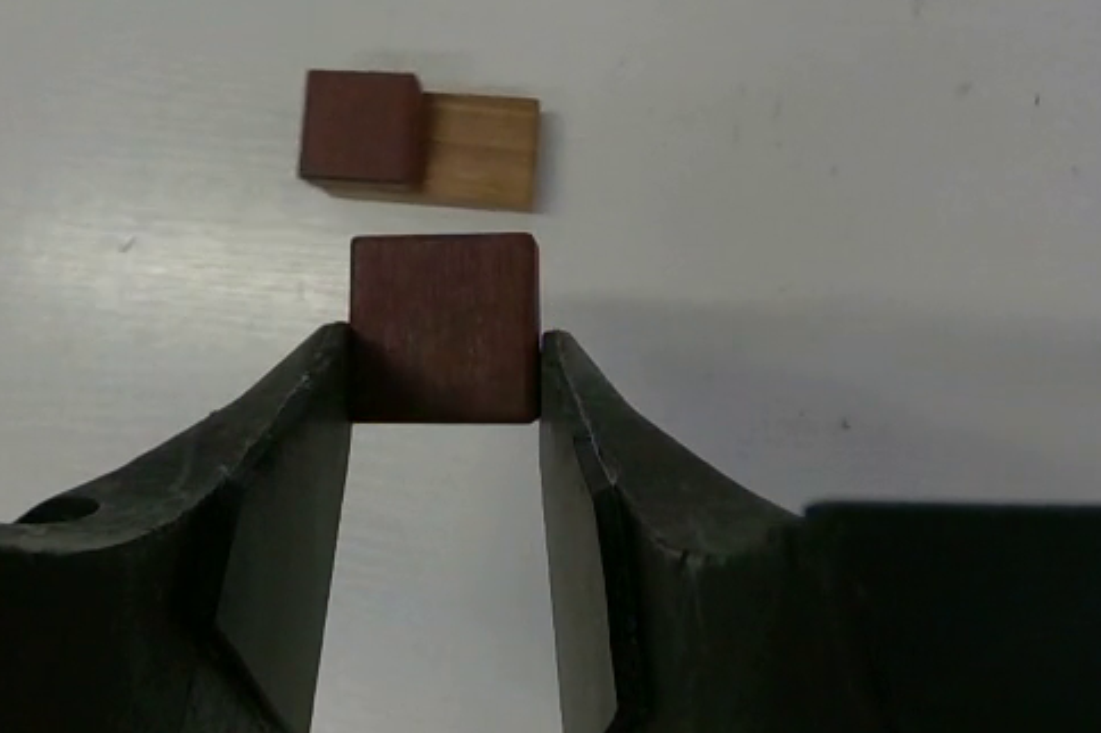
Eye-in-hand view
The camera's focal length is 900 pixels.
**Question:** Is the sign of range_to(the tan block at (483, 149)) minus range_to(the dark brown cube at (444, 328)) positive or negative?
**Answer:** Positive

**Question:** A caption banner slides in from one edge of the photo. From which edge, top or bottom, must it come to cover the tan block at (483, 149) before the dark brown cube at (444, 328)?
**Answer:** Top

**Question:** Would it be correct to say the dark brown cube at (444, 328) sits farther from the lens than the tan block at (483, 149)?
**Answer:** No

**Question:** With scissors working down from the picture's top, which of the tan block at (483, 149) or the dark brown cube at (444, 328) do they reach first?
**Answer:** The tan block

